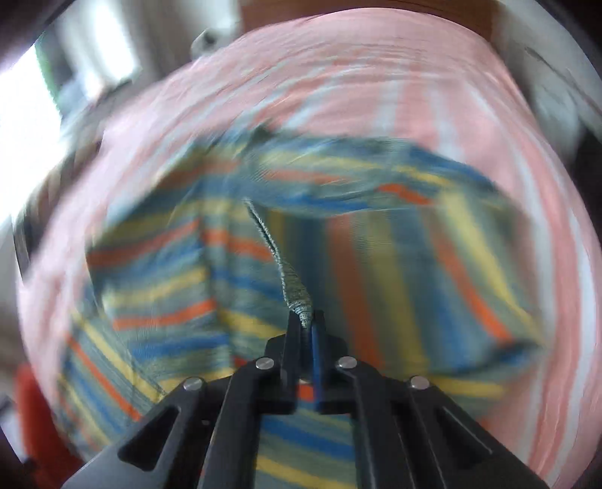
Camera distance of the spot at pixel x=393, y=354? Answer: Approximately 0.127 m.
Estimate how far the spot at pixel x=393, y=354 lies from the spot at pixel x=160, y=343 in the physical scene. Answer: 0.163 m or so.
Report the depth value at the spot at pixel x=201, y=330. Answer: About 0.147 m.
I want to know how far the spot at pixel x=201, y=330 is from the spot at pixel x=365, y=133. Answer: Estimated: 0.256 m.
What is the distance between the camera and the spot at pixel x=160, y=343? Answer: The depth is 0.145 m.
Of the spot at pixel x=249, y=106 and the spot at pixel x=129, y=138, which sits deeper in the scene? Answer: Farther: the spot at pixel x=129, y=138
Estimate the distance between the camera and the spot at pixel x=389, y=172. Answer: It's about 0.194 m away.
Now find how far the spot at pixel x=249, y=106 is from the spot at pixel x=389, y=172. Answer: Approximately 0.270 m.
